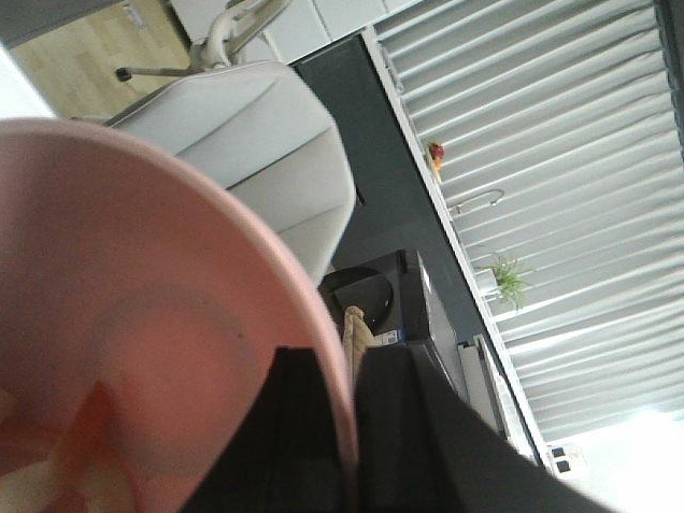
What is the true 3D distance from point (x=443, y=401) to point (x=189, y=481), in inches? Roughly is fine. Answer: about 4 inches
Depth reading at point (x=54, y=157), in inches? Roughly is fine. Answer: about 5 inches
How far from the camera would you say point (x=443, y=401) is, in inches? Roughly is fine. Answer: about 3 inches
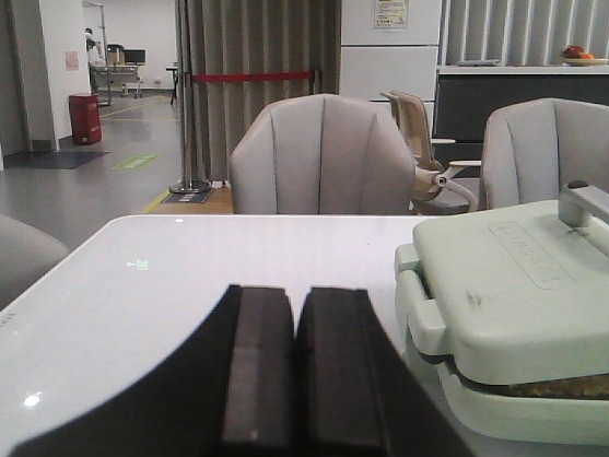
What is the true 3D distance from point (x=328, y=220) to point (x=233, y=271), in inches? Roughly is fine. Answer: about 10 inches
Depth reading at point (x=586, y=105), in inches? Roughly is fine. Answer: about 49 inches
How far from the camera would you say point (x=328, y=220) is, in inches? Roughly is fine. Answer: about 36 inches
